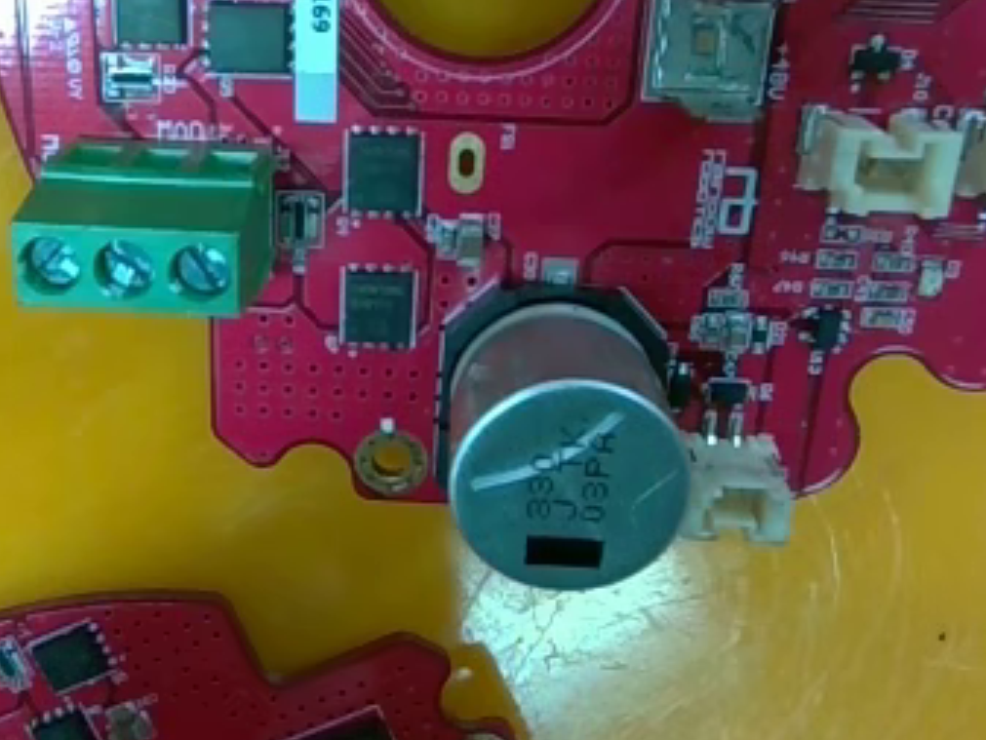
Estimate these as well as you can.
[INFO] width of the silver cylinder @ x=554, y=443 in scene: 0.6 in
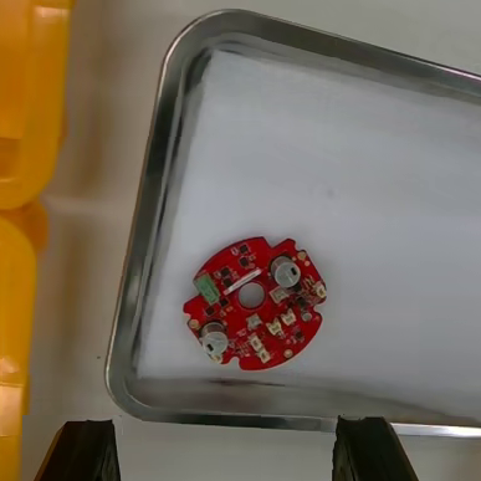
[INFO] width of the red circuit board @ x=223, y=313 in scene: 3.6 in
